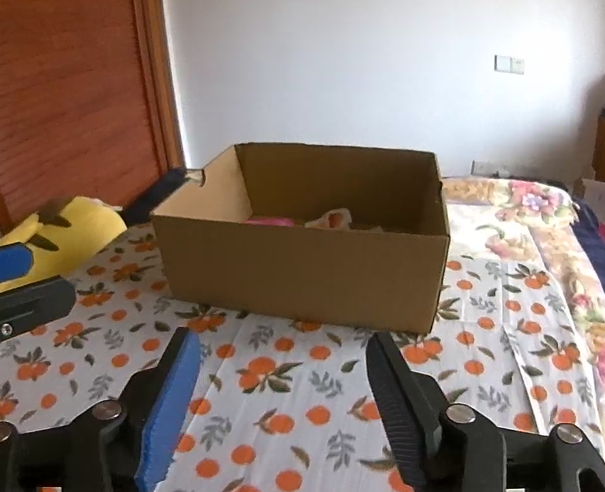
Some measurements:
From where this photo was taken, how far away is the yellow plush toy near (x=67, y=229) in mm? 684 mm
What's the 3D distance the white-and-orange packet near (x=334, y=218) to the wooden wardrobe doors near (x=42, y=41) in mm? 851 mm
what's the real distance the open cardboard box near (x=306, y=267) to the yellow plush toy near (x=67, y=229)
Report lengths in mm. 575 mm
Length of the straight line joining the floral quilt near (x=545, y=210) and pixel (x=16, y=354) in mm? 1413 mm
